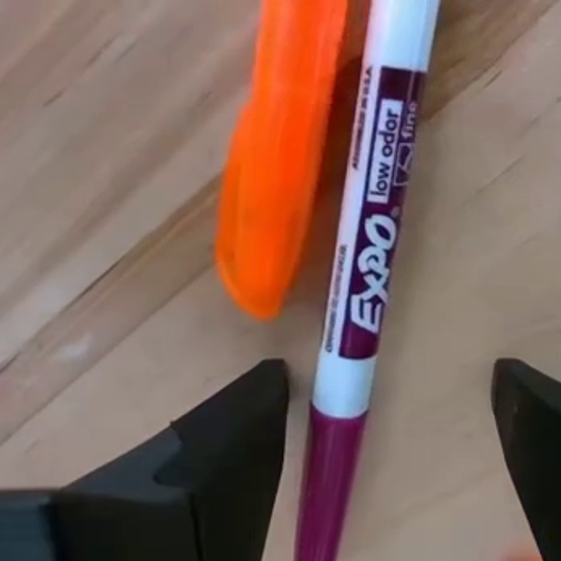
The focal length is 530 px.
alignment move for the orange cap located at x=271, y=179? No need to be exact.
left 2 cm, then up 5 cm

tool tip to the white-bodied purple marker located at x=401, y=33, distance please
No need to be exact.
7 cm

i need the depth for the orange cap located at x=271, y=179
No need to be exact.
7 cm

